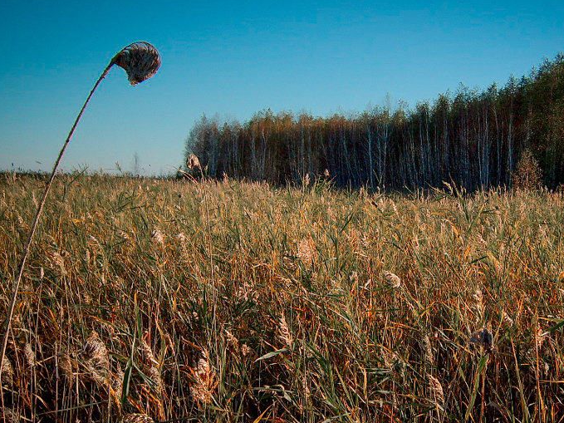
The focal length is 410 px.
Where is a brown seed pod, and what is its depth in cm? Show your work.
Location: (138, 61)
Edges: (111, 61), (160, 61)
Span in the image = 160 - 111 = 49 px
Real span ≈ 14.7 cm
Depth = focal length * real span / span in the image = 410 * 14.7 / 49 = 123.0 cm
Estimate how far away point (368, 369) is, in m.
1.802
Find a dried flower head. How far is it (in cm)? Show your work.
Location: (203, 381)
Edges: (203, 403), (204, 350)
Span in the image = sqrt((204 - 203)^2 + (403 - 350)^2) = 53 px
Real span ≈ 17.1 cm
Depth = focal length * real span / span in the image = 410 * 17.1 / 53 = 132.3 cm
